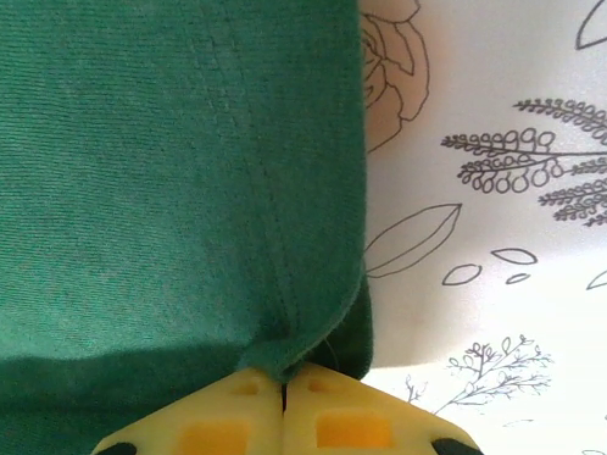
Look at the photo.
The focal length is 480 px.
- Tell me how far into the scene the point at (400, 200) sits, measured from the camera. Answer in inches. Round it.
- The depth is 3 in.
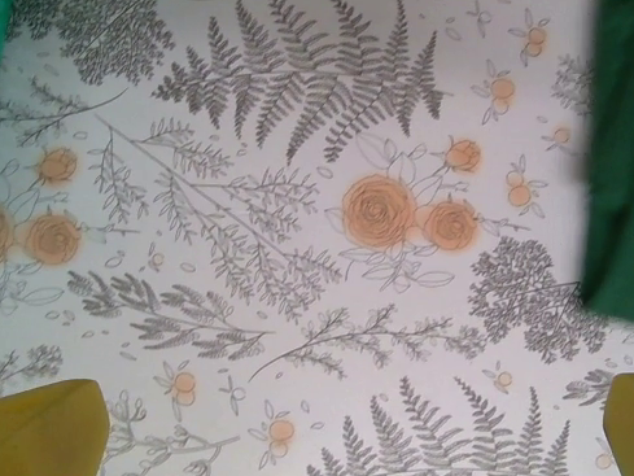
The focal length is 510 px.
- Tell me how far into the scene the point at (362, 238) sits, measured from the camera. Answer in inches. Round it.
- The depth is 11 in.
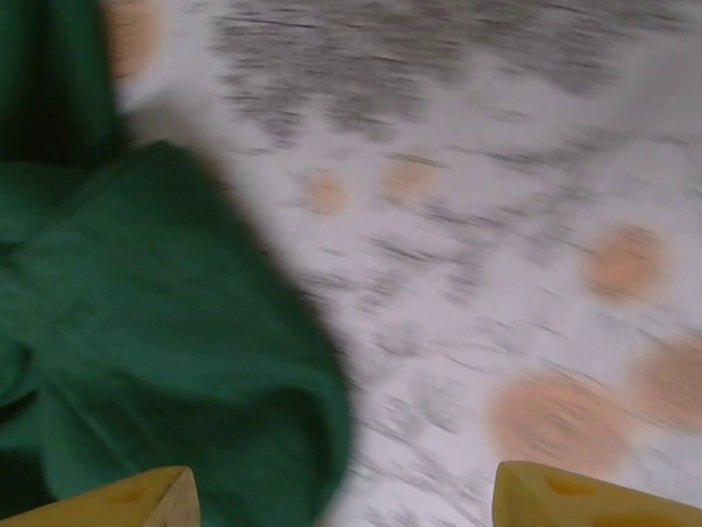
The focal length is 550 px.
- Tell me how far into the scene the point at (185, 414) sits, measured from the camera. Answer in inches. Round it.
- The depth is 7 in.
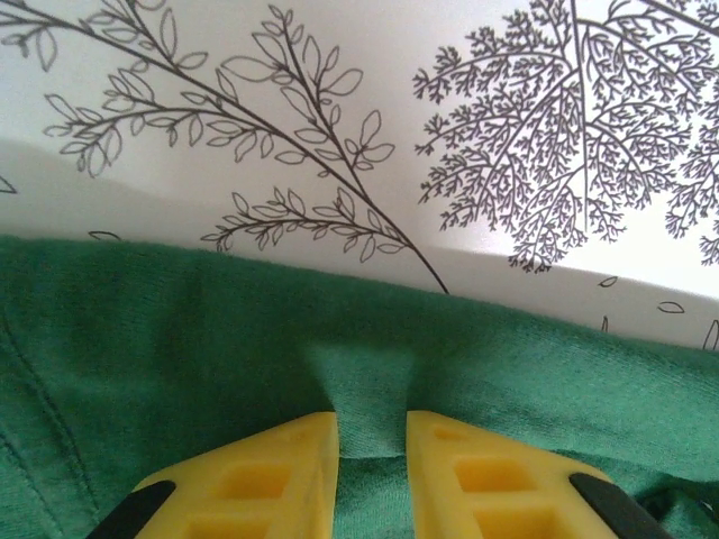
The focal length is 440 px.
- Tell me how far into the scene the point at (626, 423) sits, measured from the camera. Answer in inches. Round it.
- The depth is 4 in.
